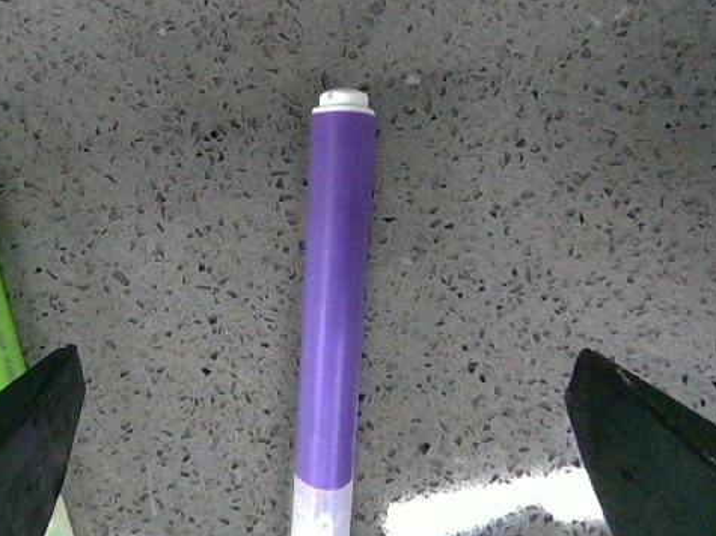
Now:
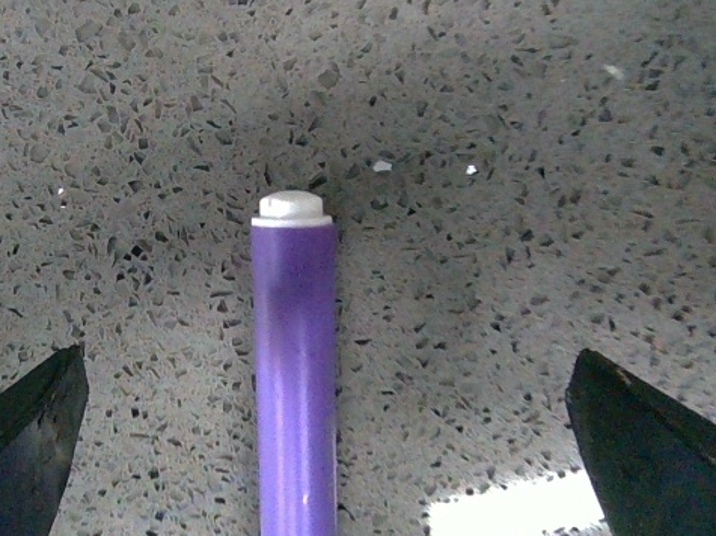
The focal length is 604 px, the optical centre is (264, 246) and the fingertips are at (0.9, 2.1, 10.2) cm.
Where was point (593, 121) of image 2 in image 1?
[576, 57]
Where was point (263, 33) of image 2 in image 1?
out of view
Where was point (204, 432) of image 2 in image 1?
[256, 287]
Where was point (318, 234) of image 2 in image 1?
[366, 121]
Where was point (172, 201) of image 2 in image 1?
[246, 95]
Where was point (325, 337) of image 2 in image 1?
[363, 209]
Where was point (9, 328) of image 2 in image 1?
[104, 192]
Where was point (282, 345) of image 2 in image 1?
[331, 216]
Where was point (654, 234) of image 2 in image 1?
[617, 148]
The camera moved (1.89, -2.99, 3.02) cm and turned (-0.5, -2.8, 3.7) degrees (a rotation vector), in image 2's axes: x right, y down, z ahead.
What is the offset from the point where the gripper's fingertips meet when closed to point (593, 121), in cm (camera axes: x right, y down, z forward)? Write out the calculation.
Same point in image 1: (576, 57)
Lens distortion: small
Without the rotation = (576, 57) rotated by (0.5, 2.8, -3.7) degrees = (602, 25)
Parallax in y = 25 − 121 = -96 px
Pixels from centre = 25 − 246 = -221 px
Depth = (focal length × move down − pixels from centre × move ahead) / parallax = (604 × (-2.99) − (-221) × 3.02) / (-96) = (-1805.96 − (-667.42)) / (-96) = -1138.54 / (-96) = 11.9 cm
Right of the camera = (x − centre x) × depth / focal length = (593 − 264) × 11.9 / 604 = 6.5 cm
Down from the camera = (y − centre y) × depth / focal length = (121 − 246) × 11.9 / 604 = -2.5 cm
From the fingertips = (right, down, depth) − fingertips = (6.5, -2.5, 11.9) − (0.9, 2.1, 10.2) = (5.6, -4.6, 1.7) cm
Between the fingers? no
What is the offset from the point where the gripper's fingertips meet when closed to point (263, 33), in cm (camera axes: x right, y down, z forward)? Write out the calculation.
Same point in image 1: out of view, so can't triangulate
Depth ≈ 11.7 cm
Right of the camera = (x − centre x) × depth / focal length = (263 − 264) × 11.7 / 604 = 0.0 cm
Down from the camera = (y − centre y) × depth / focal length = (33 − 246) × 11.7 / 604 = -4.1 cm
From the fingertips = (right, down, depth) − fingertips = (0.0, -4.1, 11.7) − (0.9, 2.1, 10.2) = (-0.9, -6.2, 1.5) cm
Between the fingers? no
